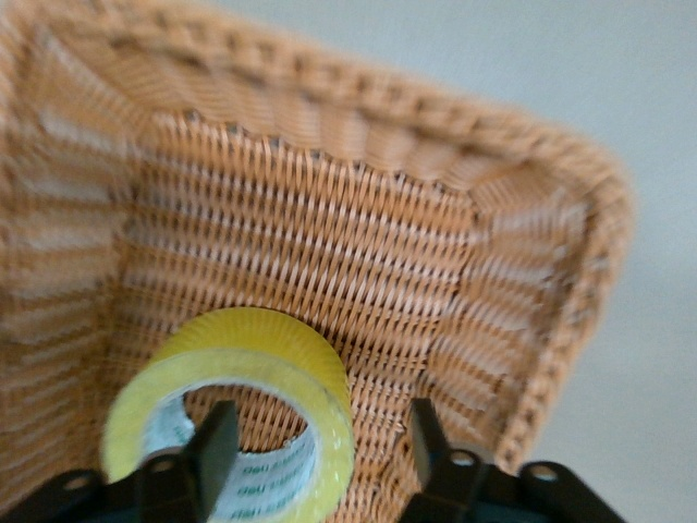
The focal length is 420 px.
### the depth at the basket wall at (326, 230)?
213 mm

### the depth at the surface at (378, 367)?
232 mm

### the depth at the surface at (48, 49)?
149 mm

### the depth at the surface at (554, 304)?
175 mm

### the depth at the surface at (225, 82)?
168 mm

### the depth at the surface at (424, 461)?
124 mm

